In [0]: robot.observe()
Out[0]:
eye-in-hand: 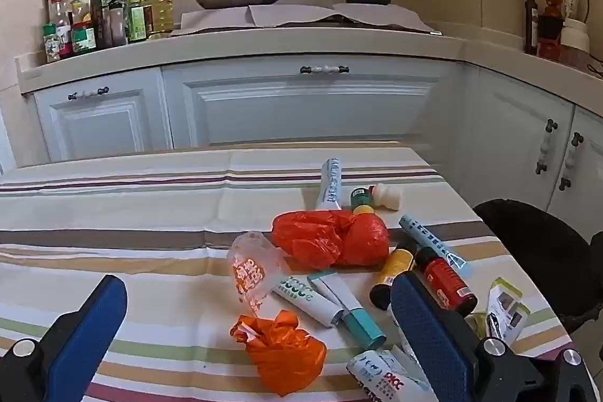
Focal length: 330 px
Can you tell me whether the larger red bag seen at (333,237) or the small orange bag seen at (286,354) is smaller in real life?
the small orange bag
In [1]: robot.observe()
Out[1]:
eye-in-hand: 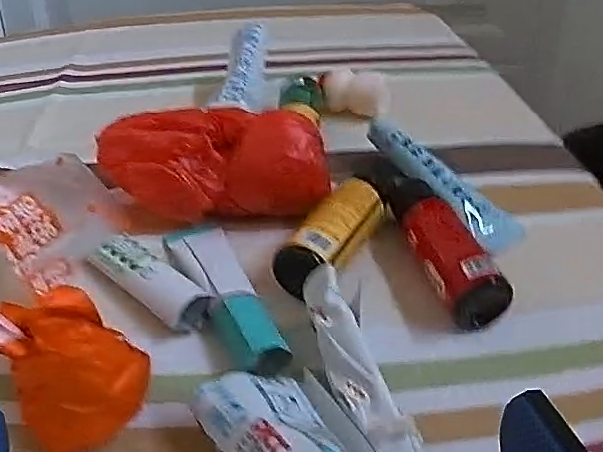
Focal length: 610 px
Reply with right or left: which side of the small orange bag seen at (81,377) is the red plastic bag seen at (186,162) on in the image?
right
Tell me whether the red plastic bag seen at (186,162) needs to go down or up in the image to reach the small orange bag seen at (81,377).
down
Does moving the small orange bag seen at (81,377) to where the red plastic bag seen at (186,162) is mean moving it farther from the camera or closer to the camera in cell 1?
farther
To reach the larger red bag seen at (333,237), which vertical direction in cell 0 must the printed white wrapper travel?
up
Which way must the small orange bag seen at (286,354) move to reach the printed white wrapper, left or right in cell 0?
right
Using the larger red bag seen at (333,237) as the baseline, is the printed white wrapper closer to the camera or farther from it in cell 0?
closer
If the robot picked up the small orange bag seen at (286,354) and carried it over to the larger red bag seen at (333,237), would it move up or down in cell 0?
up
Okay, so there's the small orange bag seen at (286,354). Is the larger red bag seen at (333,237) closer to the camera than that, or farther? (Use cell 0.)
farther
